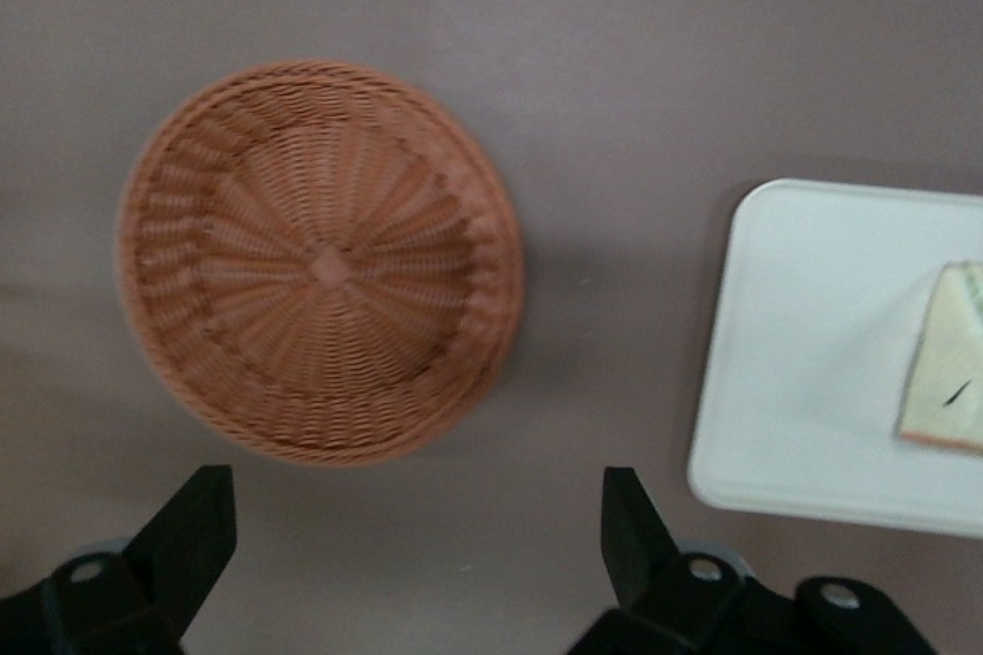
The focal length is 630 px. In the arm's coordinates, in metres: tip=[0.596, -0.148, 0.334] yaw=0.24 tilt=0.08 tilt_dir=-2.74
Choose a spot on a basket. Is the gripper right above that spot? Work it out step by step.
Basket: pixel (320, 254)
Spot straight below the gripper: (483, 274)
Gap right in the image: about -0.126 m
Gap up in the image: about 0.010 m
Image right, in the arm's axes = (cos(yaw), sin(yaw)) = (cos(0.24), sin(0.24)) = (0.971, 0.238)
Image up, in the arm's axes = (-sin(yaw), cos(yaw)) = (-0.238, 0.971)
Move = gap right * image right + gap up * image up = -0.126 * (0.971, 0.238) + 0.010 * (-0.238, 0.971) = (-0.125, -0.020) m
Target = tip + move = (0.596, -0.148) + (-0.125, -0.020) = (0.471, -0.168) m
Length of the move = sqrt((-0.125)^2 + (-0.020)^2) = 0.127 m
Lined up (within 0.02 m)? 0.127 >= 0.02, so no
